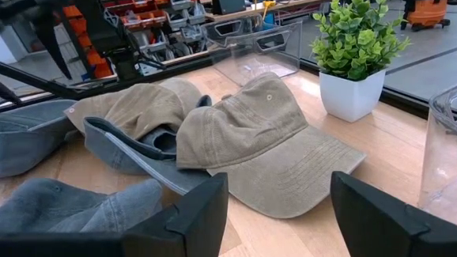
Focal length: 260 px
direction to move the grey hat at pixel (x=32, y=141) to reach the potted plant, left or right: right
Which way the grey hat at pixel (x=32, y=141) moves to reach the tan hat at pixel (x=247, y=137), left or right in the image: right.
the on-screen vertical direction for getting the grey hat at pixel (x=32, y=141) to the potted plant is up
Vertical direction of the potted plant from the tan hat at pixel (x=247, y=137) in the frame: up
